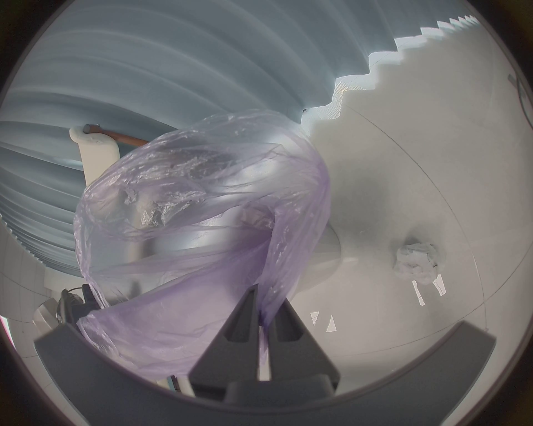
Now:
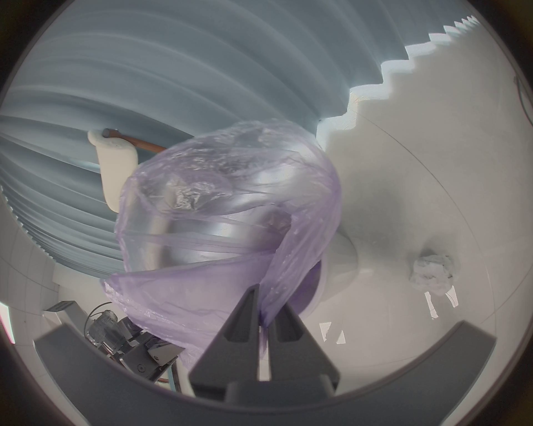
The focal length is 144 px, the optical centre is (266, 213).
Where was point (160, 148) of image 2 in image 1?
[141, 142]
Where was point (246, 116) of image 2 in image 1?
[228, 106]
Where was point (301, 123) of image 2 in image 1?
[284, 113]
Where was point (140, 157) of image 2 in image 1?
[121, 151]
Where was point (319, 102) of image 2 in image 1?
[303, 92]
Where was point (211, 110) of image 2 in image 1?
[193, 101]
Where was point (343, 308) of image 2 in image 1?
[328, 297]
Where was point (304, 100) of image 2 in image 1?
[288, 90]
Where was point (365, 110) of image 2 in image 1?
[350, 100]
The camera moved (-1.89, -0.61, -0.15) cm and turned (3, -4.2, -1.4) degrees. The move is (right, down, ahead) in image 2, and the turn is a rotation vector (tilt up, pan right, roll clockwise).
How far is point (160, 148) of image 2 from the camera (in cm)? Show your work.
In image 1: (141, 142)
Lens distortion: too large to triangulate
Depth by eye ≈ 41.6 cm
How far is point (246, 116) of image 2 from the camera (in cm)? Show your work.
In image 1: (228, 106)
Lens distortion: too large to triangulate
Depth by eye ≈ 45.6 cm
